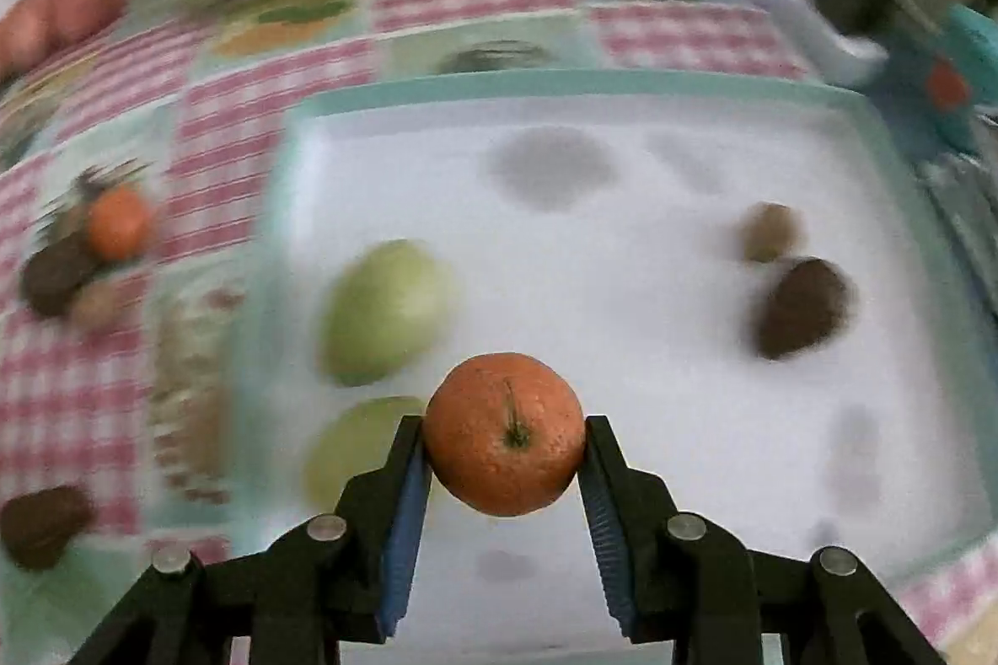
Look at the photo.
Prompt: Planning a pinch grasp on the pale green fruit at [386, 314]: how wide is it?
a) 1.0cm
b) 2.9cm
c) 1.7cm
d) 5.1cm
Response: d

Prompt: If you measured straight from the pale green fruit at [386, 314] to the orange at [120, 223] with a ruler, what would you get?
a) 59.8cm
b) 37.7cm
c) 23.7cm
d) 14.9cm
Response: d

